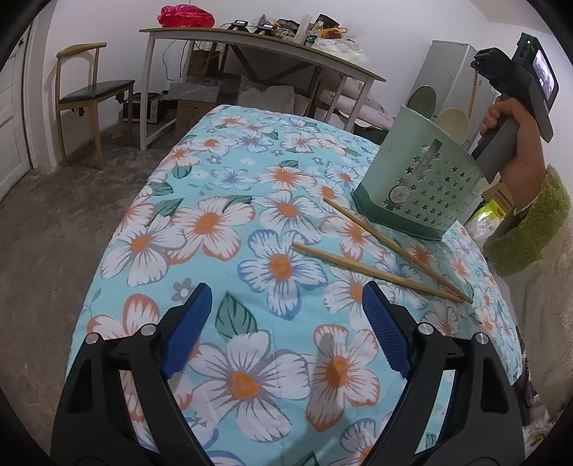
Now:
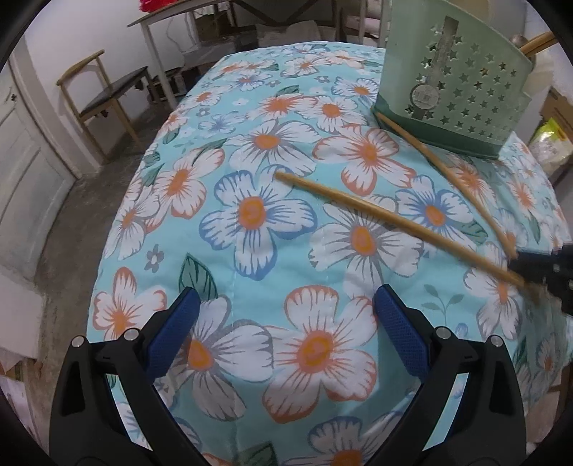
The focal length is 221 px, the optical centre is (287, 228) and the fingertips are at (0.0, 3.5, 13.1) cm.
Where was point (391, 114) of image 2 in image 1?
[370, 202]
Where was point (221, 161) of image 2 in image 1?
[253, 217]
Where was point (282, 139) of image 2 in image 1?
[298, 210]
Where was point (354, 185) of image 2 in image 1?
[349, 254]
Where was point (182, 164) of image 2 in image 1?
[210, 207]
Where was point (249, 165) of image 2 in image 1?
[274, 226]
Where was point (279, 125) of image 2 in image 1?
[294, 197]
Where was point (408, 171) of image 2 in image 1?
[381, 249]
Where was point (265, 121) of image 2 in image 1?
[279, 189]
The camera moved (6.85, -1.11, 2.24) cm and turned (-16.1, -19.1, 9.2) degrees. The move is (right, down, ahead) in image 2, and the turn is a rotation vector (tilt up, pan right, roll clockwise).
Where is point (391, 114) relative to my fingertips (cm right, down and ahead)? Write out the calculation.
Match in image 1: (370, 202)
Lens distortion: too large to triangulate
Depth by eye ~ 16.3 cm
Right of the camera ~ 9.4 cm
Down from the camera ~ -10.3 cm
Offset = (right, down, depth) - fingertips = (9.4, -10.3, 16.3) - (0.0, 3.5, 13.1) = (9.4, -13.8, 3.2) cm
Between the fingers? no
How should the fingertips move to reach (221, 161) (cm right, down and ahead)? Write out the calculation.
Match in image 1: (253, 217)
Lens distortion: small
Without the rotation = (253, 217) rotated by (16.1, 19.1, -9.2) degrees = (321, 152)
Parallax in x = 321 - 221 = 100 px
Pixels from centre = 321 - 287 = 34 px
Depth = (focal length * move right - pixels from centre * move ahead) / parallax = (221 * 6.85 - 34 * 2.24) / 100 = (1513.85 - 76.16) / 100 = 1437.69 / 100 = 14.4 cm
Right of the camera ~ -4.6 cm
Down from the camera ~ -4.6 cm
Offset = (right, down, depth) - fingertips = (-4.6, -4.6, 14.4) - (0.0, 3.5, 13.1) = (-4.6, -8.1, 1.3) cm
Between the fingers? no
